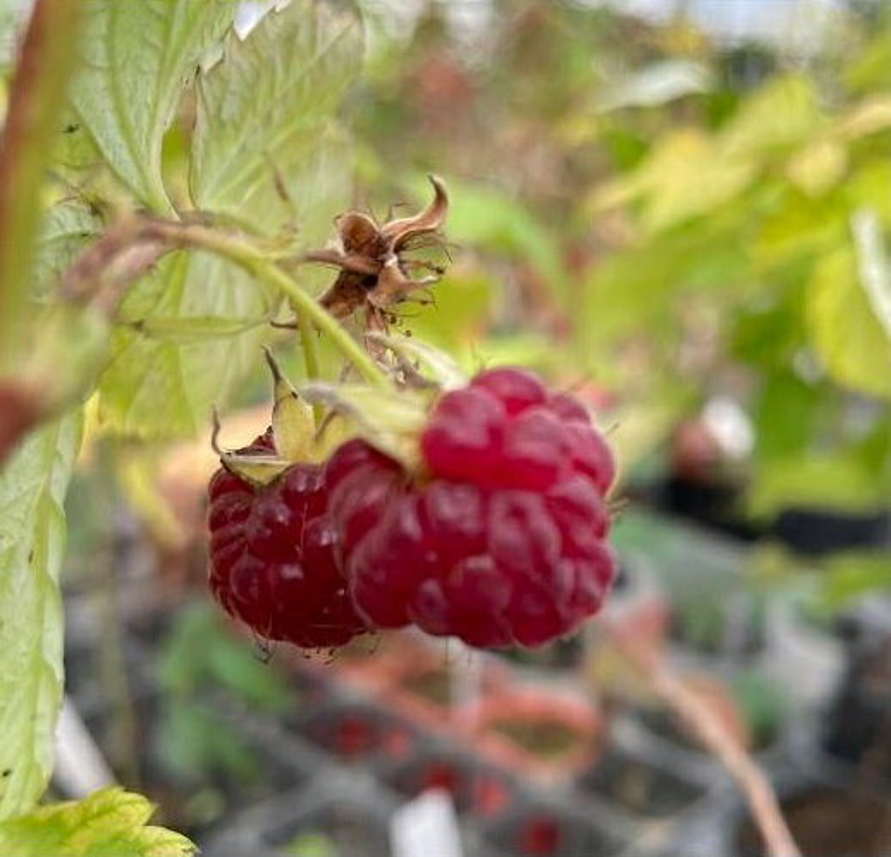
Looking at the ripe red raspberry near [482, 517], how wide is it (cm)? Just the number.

2.1

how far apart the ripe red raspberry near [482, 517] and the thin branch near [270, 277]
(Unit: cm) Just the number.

2.3

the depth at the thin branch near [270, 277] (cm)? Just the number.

14.3

